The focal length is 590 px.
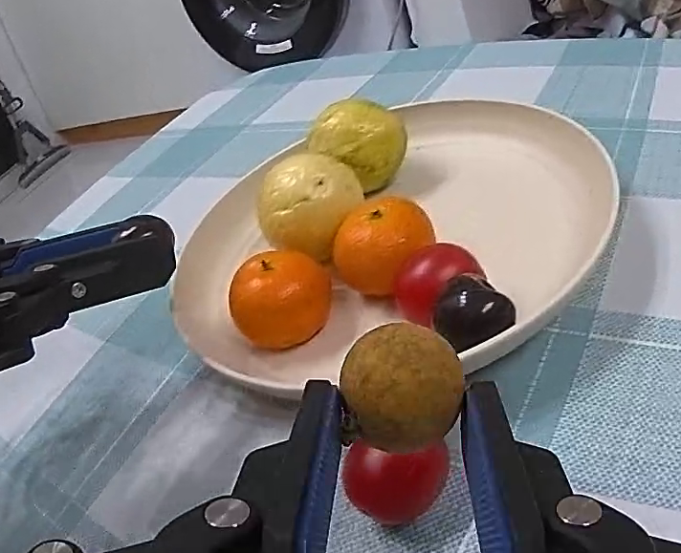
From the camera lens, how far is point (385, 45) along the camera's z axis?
3.916 ft

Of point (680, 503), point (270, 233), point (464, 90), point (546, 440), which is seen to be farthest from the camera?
point (464, 90)

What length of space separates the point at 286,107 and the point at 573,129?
274 millimetres

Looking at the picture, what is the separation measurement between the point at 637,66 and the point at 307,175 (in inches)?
9.74

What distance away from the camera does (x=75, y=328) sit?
0.31 metres

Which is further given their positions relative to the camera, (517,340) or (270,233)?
(270,233)

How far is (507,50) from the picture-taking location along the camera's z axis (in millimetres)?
413

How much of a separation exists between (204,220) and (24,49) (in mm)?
2311

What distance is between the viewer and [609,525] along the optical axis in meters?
0.07

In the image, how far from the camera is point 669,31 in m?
1.07

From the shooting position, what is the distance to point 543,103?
13.05 inches

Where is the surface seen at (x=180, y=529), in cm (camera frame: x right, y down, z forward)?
(-2.4, 3.7, 7.8)

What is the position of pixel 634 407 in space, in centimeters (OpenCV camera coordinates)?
(9.1, 4.2, 16.4)

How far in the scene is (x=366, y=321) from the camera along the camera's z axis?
23.0 centimetres

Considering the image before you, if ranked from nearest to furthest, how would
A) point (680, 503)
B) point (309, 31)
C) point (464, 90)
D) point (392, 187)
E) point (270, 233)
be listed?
point (680, 503) < point (270, 233) < point (392, 187) < point (464, 90) < point (309, 31)

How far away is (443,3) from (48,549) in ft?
4.03

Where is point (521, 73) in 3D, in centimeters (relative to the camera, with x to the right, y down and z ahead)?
(12.4, -14.1, 37.4)

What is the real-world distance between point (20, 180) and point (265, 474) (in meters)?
2.50

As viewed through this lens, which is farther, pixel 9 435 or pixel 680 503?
pixel 9 435

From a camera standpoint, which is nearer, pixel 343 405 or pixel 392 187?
pixel 343 405

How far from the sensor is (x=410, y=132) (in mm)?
317

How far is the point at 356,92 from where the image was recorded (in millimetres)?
437

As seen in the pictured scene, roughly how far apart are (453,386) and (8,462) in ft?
0.77
